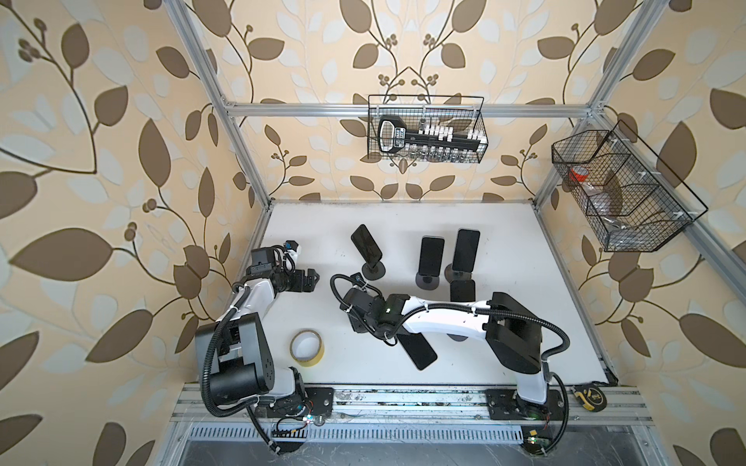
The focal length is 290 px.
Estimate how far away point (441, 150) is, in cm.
88.1
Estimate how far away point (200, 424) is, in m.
0.727
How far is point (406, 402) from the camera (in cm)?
76.7
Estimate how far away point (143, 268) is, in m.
0.650
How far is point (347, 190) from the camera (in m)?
1.215
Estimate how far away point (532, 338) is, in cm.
49.5
